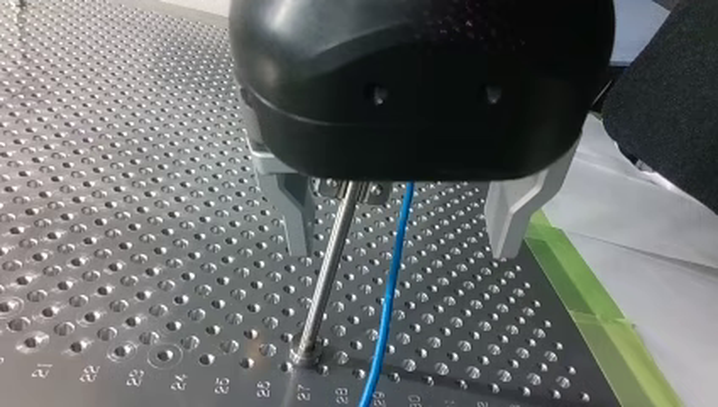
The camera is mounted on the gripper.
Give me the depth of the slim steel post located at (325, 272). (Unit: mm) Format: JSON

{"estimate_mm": 248}

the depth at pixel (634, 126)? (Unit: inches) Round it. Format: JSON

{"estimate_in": 32}

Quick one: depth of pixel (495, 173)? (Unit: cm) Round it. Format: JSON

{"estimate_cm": 10}

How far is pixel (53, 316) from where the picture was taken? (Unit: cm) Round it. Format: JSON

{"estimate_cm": 26}

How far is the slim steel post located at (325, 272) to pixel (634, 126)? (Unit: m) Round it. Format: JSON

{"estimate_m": 0.75}

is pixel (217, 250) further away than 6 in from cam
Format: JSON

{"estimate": true}

